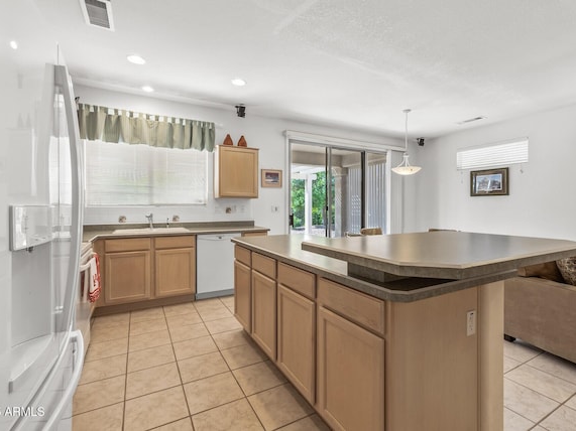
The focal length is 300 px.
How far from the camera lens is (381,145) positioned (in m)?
5.95

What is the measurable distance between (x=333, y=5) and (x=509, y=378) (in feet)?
9.78

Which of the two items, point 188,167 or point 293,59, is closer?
point 293,59

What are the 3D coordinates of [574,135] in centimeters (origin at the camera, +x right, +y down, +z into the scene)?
(399, -112, 407)

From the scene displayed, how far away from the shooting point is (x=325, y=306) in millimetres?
1564

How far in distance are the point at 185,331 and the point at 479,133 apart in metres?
5.63

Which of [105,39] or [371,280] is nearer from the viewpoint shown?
[371,280]

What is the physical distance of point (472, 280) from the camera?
52.7 inches

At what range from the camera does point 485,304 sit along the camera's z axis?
56.3 inches

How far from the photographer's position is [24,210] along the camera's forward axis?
2.05 feet

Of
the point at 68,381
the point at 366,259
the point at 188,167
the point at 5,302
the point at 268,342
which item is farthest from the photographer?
the point at 188,167

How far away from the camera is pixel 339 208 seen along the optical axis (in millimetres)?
5796

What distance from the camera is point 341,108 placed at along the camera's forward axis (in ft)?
14.2

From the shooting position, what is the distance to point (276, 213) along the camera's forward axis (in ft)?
16.2

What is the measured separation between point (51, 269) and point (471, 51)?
136 inches

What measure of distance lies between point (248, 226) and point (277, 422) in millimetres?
3157

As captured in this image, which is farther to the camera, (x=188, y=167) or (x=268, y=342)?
(x=188, y=167)

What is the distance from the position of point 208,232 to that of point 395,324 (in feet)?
9.99

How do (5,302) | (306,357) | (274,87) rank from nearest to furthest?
(5,302)
(306,357)
(274,87)

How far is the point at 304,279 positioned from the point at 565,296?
6.80 ft

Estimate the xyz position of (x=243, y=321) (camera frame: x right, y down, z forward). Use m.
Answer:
(-0.40, 0.96, 2.72)

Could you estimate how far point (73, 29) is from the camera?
2.49 metres

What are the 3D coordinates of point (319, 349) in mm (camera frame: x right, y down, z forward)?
(171, 730, 1620)
